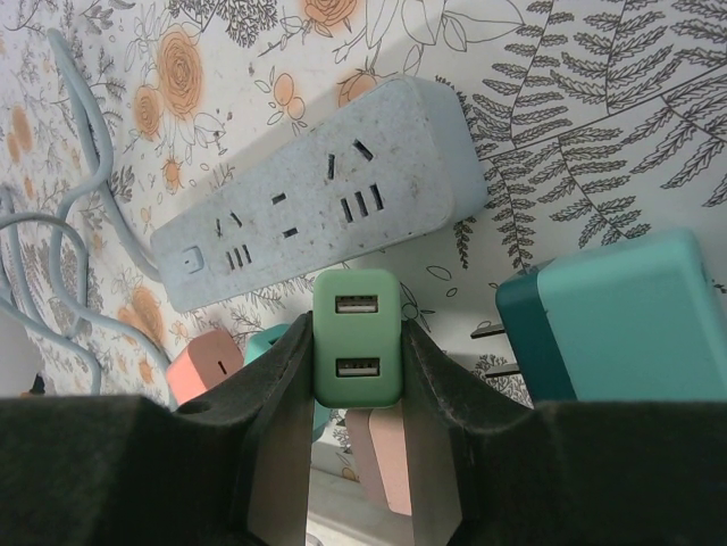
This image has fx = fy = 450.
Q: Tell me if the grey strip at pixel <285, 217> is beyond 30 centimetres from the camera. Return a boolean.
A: False
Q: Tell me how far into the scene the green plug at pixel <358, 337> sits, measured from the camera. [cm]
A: Approx. 12.7 centimetres.
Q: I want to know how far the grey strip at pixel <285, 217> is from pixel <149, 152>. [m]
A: Approx. 0.151 metres.
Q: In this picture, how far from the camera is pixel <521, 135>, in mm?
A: Approx. 128 millimetres.
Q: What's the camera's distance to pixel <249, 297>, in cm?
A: Approx. 23.3 centimetres.
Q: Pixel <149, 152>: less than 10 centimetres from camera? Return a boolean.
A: False
